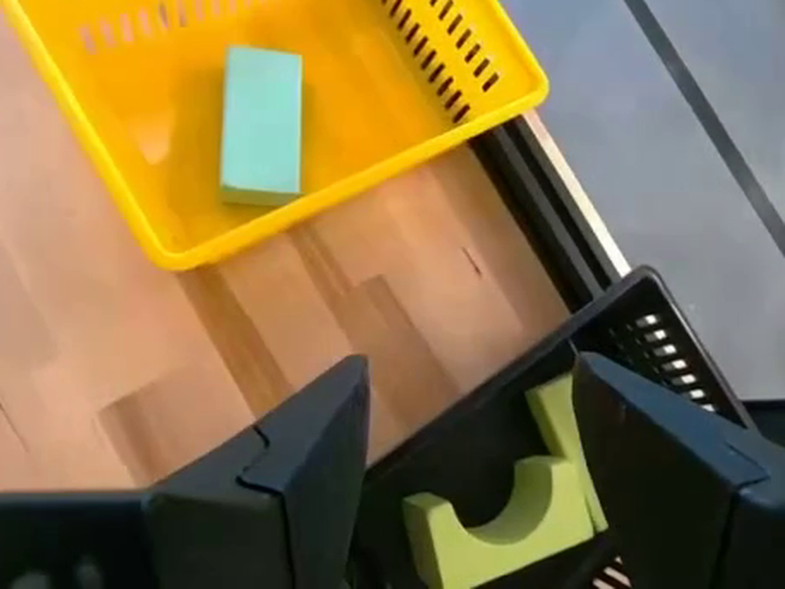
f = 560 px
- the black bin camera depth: 227 mm
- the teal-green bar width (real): 30 mm
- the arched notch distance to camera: 224 mm
